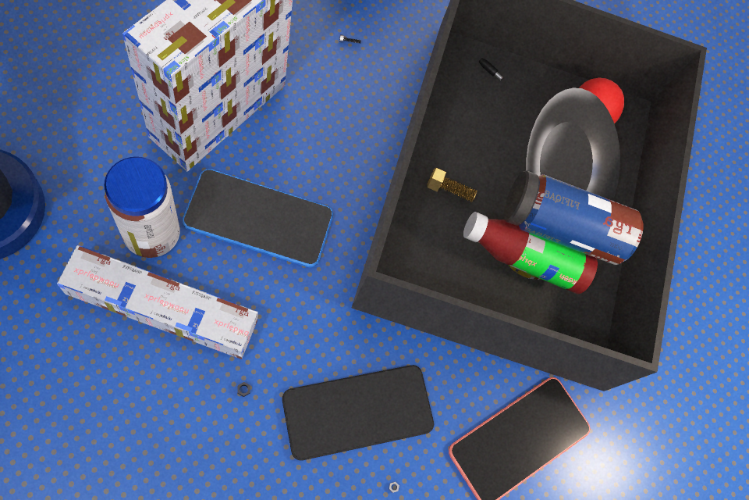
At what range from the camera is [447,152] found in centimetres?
92.6

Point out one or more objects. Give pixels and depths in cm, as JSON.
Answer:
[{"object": "plate", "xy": [576, 143], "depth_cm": 88.0}, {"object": "box", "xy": [206, 69], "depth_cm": 72.6}]

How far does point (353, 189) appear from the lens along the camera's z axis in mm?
894

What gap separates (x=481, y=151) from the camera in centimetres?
93.4

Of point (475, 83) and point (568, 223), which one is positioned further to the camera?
point (475, 83)

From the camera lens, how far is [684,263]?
36.64 inches

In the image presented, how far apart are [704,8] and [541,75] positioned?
0.932 feet

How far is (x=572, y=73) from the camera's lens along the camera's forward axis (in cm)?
99.2

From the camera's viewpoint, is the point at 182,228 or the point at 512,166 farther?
the point at 512,166

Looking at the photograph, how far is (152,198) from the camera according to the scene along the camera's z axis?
71.1 centimetres

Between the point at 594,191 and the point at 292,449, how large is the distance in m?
0.457

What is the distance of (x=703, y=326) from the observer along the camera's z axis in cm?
90.7

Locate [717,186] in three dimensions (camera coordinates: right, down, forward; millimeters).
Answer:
(438, -81, 975)

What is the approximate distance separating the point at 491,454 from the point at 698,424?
250mm

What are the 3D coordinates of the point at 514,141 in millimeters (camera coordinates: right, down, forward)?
(174, -135, 947)

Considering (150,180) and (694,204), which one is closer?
(150,180)

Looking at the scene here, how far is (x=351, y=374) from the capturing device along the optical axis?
32.34 inches

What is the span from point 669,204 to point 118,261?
1.937ft
